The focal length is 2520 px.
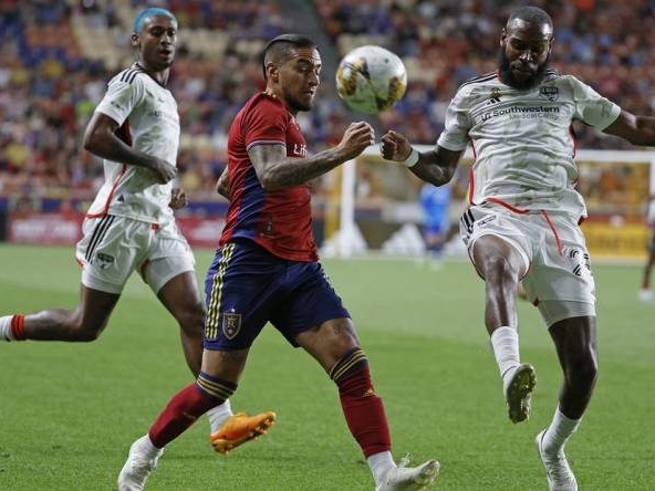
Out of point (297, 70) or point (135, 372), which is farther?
point (135, 372)

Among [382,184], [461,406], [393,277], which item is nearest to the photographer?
[461,406]

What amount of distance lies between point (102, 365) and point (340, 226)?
135 feet

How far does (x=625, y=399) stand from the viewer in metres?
20.9

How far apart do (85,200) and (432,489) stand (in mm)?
55481

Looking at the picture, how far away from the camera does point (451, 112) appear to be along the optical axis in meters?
14.5

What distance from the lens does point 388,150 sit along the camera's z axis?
1337 cm

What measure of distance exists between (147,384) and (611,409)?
422 cm

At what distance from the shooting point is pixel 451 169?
14.6 m

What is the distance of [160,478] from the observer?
14108mm

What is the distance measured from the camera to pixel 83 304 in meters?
16.3

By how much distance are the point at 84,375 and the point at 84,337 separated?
626 centimetres

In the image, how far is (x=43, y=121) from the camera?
7187 centimetres

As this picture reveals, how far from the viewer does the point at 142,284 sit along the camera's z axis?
45368 millimetres

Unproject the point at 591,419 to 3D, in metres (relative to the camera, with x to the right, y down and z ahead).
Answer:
(1.97, 1.30, 18.85)

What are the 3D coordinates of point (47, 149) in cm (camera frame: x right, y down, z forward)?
(-788, -269, 7093)

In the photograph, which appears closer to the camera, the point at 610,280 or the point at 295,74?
the point at 295,74

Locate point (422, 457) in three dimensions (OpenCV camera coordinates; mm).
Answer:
(587, 1314, 15629)

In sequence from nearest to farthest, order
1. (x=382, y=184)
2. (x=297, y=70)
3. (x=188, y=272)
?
(x=297, y=70) < (x=188, y=272) < (x=382, y=184)

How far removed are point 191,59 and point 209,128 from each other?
4747 mm

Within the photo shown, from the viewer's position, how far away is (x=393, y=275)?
52.0m

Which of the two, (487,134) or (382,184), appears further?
(382,184)

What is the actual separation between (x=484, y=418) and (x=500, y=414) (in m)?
0.45
